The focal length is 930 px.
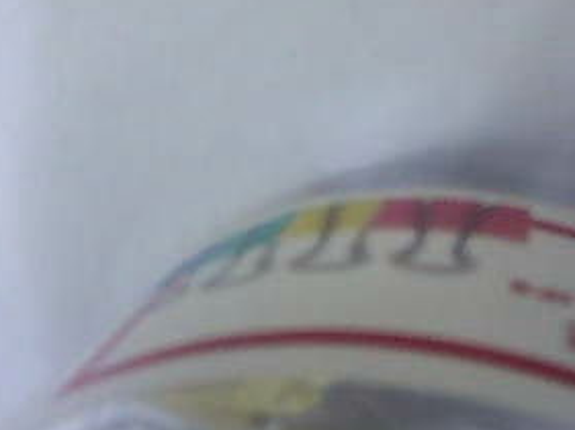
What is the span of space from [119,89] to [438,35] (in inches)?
1.48

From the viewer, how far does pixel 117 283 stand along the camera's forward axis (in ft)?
0.39

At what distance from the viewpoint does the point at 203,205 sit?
0.365 ft

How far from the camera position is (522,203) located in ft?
0.32

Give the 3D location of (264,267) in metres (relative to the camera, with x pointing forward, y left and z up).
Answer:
(0.110, 0.003, -0.006)

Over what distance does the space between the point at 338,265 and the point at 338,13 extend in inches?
1.10

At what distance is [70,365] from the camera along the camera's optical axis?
0.411 ft

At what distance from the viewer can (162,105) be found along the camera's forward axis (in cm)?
10.8

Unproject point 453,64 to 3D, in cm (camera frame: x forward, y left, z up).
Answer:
(9.6, -1.7, 1.6)

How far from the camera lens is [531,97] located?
0.10 m

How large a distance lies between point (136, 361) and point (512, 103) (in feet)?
0.18

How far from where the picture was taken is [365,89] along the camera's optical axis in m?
0.10

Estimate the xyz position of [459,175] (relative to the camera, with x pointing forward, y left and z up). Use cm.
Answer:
(10.0, -1.9, 0.4)

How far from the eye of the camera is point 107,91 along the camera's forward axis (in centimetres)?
10.9

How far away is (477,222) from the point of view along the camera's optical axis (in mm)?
101

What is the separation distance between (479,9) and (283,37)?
0.071 feet

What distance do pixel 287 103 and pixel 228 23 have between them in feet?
0.04
